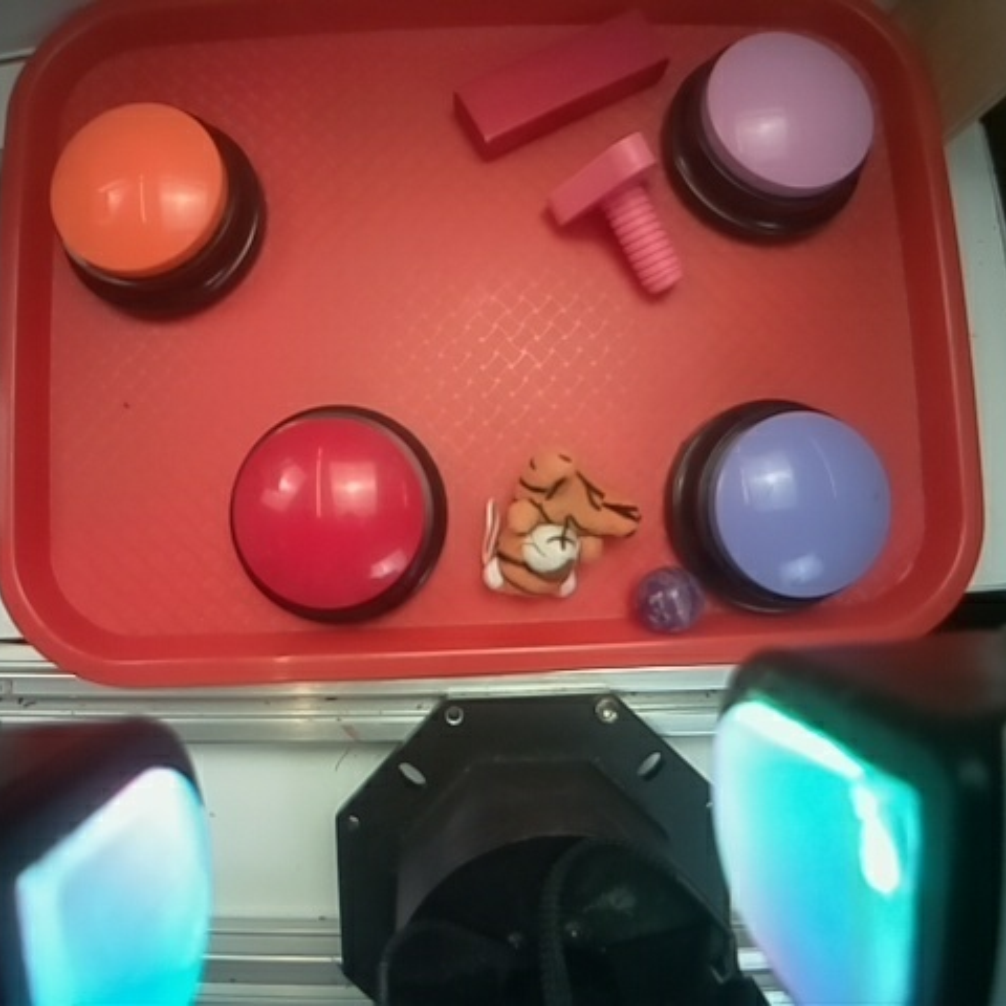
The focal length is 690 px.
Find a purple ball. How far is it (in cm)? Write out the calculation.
Location: (665, 602)
Edge pixels: (638, 615), (696, 586)
Span in the image = sqrt((696 - 638)**2 + (615 - 586)**2) = 65 px
True span ~ 2.5 cm
Distance from the camera = focal length * true span / span in the image = 690 * 2.5 / 65 = 26.5 cm
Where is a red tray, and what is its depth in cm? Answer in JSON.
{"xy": [462, 315], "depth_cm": 28.2}
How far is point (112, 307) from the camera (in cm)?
27.9
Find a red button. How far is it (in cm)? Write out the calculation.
Location: (336, 510)
Edge pixels: (229, 515), (445, 515)
Span in the image = 445 - 229 = 216 px
True span ~ 7.9 cm
Distance from the camera = focal length * true span / span in the image = 690 * 7.9 / 216 = 25.2 cm
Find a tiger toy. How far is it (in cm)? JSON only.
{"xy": [552, 527], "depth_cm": 25.5}
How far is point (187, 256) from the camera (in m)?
0.26
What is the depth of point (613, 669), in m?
0.27
